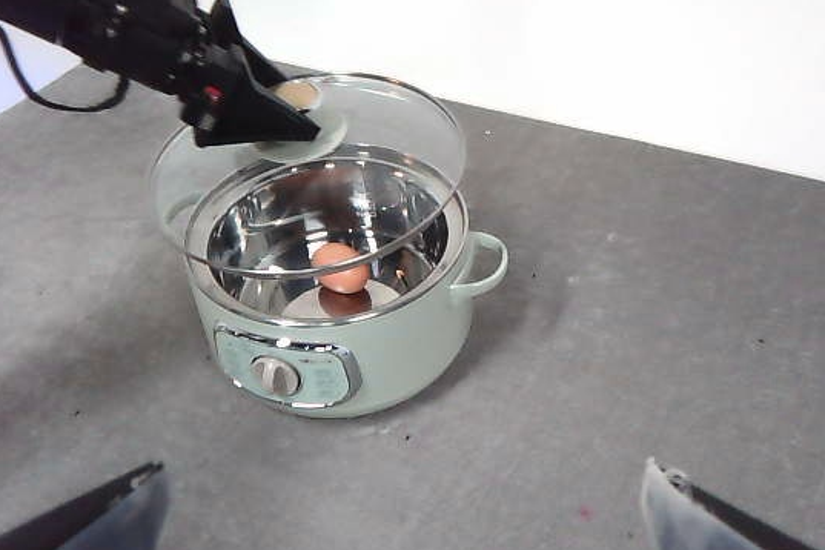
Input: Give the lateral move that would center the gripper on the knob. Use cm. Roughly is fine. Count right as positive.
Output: -11
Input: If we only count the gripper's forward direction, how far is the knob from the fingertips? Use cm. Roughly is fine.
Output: 37
